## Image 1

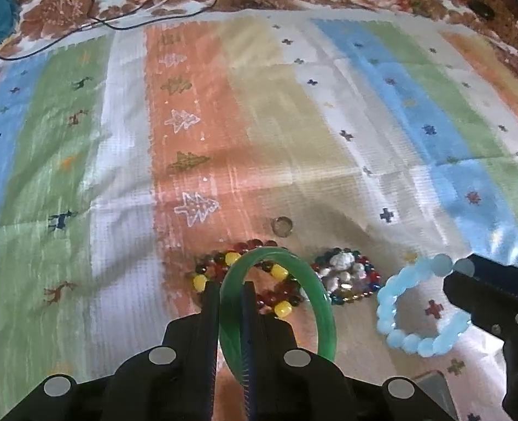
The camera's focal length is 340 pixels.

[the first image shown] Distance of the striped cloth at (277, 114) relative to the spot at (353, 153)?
10.5 centimetres
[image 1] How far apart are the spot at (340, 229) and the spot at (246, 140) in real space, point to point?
14.6 centimetres
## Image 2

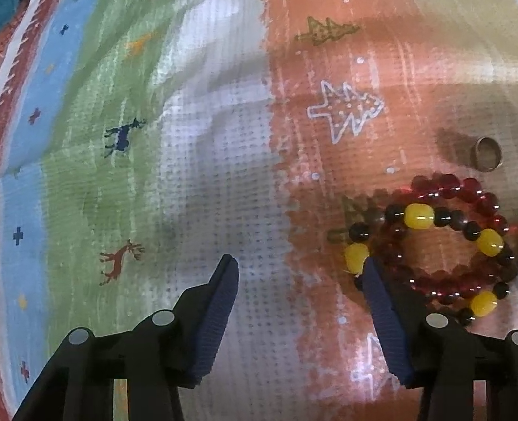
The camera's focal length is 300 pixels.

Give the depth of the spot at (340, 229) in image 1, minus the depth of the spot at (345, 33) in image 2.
15.8 centimetres
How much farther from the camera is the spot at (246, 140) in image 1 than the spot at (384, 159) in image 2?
23.4 centimetres
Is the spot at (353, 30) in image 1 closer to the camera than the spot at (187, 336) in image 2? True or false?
false
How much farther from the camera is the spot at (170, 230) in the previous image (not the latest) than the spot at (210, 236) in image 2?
15.4 centimetres
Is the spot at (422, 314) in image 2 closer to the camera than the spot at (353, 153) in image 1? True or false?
true
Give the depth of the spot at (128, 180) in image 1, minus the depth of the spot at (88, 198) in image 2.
15.5 centimetres
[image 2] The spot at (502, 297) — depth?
10.9 centimetres
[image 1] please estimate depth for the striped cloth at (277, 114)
40.4 centimetres
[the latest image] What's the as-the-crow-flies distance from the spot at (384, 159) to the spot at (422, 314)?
8.9 centimetres
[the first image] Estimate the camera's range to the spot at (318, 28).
55.8 centimetres
